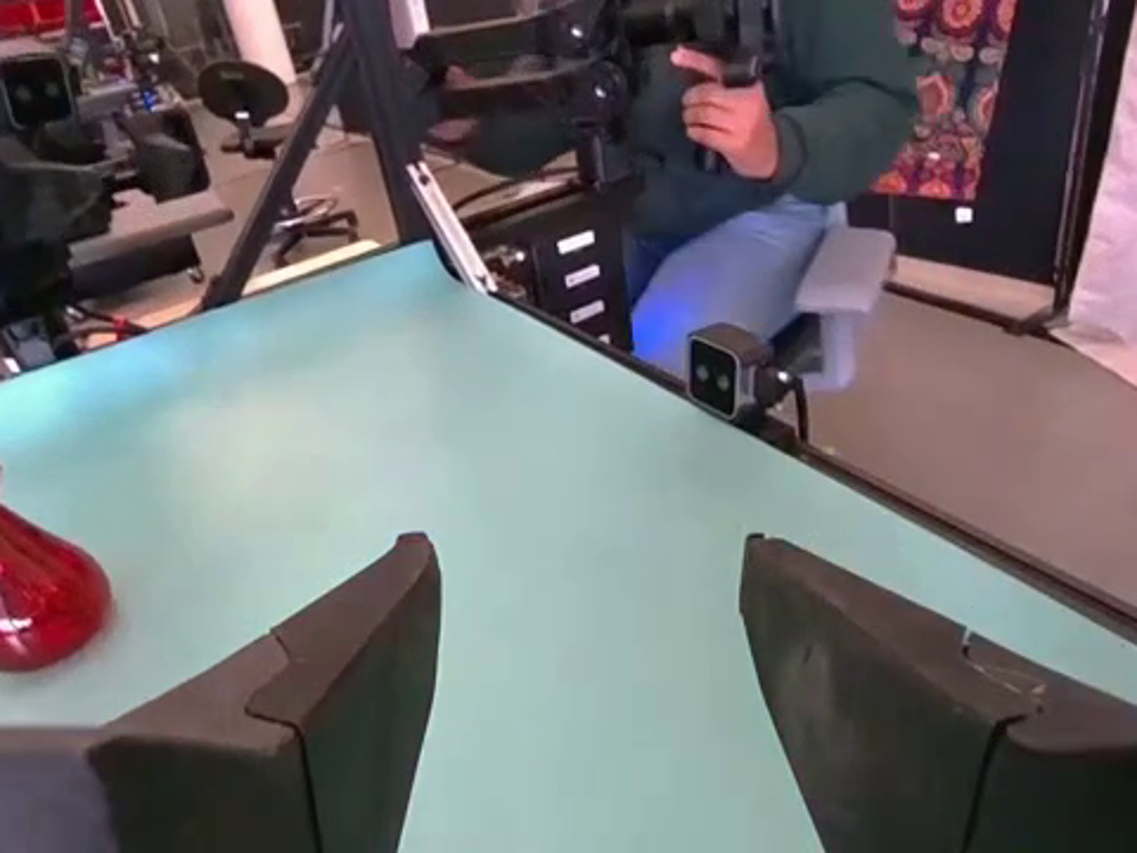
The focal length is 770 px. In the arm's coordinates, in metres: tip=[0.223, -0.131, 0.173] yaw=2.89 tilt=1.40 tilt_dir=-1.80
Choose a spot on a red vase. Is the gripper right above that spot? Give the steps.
Red vase: at (13, 588)
Spot straight below the gripper: below the picture
Error right in the picture ~ -0.282 m
Error up in the picture ~ 0.194 m
Picture right, in the arm's axes = (cos(yaw), sin(yaw)) = (cos(2.89), sin(2.89)) = (-0.969, 0.249)
Picture up, in the arm's axes = (-sin(yaw), cos(yaw)) = (-0.249, -0.969)
Move = error right * picture right + error up * picture up = -0.282 * (-0.969, 0.249) + 0.194 * (-0.249, -0.969) = (0.225, -0.258) m
Target = tip + move = (0.223, -0.131) + (0.225, -0.258) = (0.448, -0.389) m
Length of the move = sqrt(0.225**2 + (-0.258)**2) = 0.342 m
Lined up (within 0.02 m)? 0.342 >= 0.02, so no
